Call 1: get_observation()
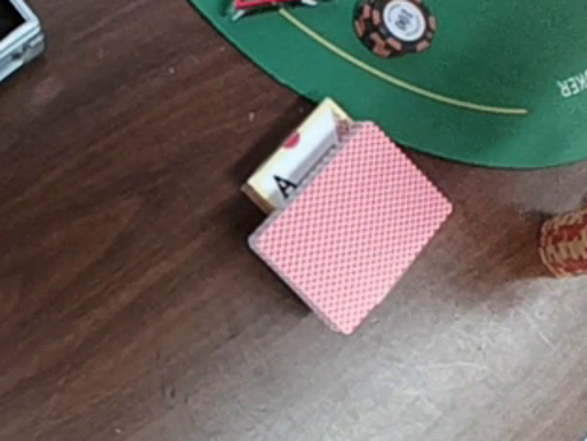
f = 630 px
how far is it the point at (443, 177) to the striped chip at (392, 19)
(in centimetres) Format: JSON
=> {"result_cm": 9.6}
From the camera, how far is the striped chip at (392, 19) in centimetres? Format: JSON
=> {"result_cm": 35.4}
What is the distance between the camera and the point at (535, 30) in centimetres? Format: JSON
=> {"result_cm": 40.1}
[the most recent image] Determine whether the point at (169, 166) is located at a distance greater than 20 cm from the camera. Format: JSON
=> {"result": true}
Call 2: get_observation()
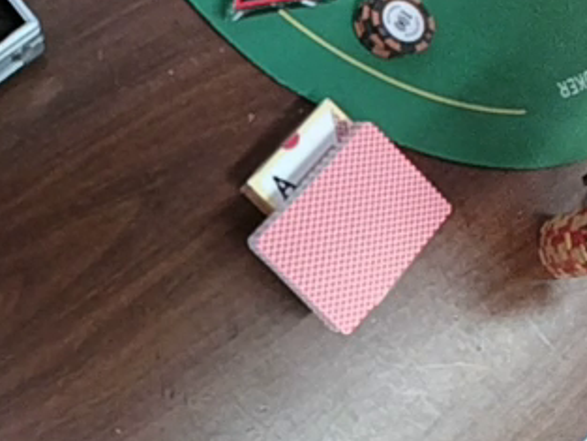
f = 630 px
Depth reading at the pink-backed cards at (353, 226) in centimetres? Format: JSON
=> {"result_cm": 30.7}
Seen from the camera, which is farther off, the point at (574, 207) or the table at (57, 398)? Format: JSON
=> {"result": "point at (574, 207)"}
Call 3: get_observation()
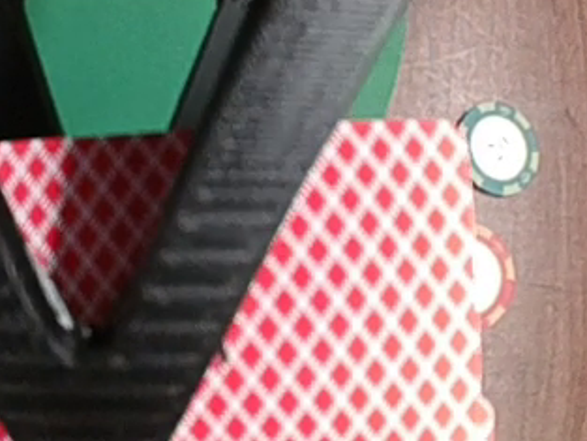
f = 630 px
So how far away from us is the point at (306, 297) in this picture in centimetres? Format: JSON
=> {"result_cm": 6.6}
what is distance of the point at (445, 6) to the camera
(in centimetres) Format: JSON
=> {"result_cm": 26.2}
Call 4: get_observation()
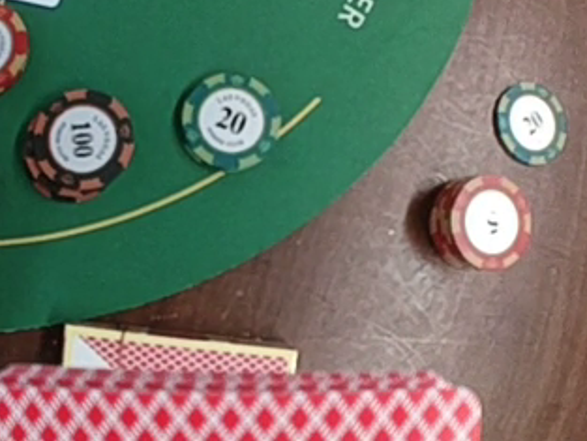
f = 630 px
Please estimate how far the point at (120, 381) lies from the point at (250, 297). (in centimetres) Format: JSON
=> {"result_cm": 19.0}
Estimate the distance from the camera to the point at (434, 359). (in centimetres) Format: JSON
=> {"result_cm": 27.5}
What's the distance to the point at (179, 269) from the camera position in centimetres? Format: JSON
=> {"result_cm": 25.2}
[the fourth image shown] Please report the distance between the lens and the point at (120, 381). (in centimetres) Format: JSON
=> {"result_cm": 7.0}
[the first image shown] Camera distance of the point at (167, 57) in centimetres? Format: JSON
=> {"result_cm": 33.2}
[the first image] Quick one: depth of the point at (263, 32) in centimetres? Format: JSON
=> {"result_cm": 34.6}
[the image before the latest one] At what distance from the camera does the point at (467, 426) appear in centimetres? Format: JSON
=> {"result_cm": 6.7}
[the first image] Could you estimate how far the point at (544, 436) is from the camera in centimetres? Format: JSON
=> {"result_cm": 36.0}
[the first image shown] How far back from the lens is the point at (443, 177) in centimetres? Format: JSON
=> {"result_cm": 36.5}
